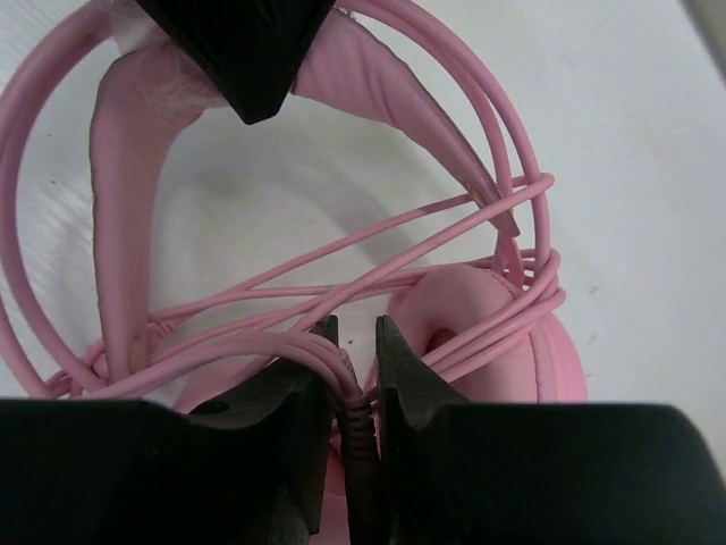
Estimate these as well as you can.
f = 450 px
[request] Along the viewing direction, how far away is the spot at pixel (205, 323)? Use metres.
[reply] ~0.217 m
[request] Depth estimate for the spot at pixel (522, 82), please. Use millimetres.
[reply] ~317 mm
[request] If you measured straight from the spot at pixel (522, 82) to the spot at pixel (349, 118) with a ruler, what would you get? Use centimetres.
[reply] ~14.3 cm
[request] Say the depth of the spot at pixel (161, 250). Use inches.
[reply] ~8.3 in
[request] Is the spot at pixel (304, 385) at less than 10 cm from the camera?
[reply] yep
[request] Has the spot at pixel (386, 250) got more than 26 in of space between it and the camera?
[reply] nope
